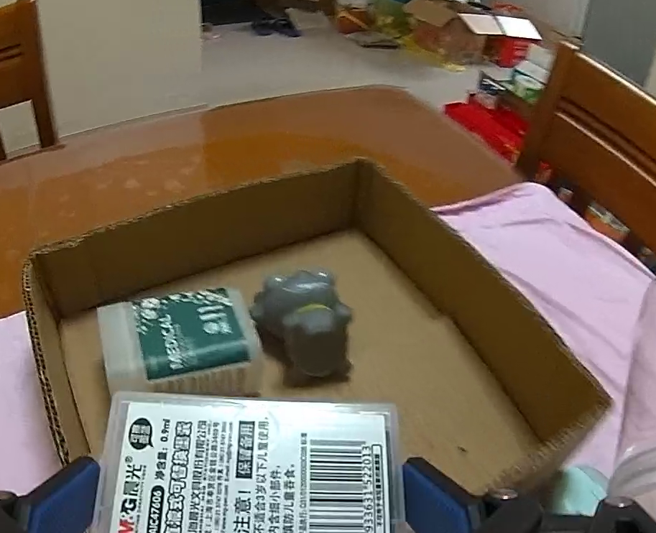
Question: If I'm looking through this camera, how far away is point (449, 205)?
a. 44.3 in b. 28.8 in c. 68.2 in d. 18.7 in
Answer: d. 18.7 in

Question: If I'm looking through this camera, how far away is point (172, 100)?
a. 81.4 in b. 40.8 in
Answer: a. 81.4 in

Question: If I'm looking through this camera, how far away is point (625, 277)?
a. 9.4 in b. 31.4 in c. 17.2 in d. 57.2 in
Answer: c. 17.2 in

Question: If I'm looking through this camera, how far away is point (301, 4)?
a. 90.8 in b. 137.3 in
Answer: b. 137.3 in

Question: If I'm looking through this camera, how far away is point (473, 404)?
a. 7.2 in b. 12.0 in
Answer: b. 12.0 in

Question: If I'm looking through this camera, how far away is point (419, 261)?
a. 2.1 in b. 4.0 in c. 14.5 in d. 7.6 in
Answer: c. 14.5 in

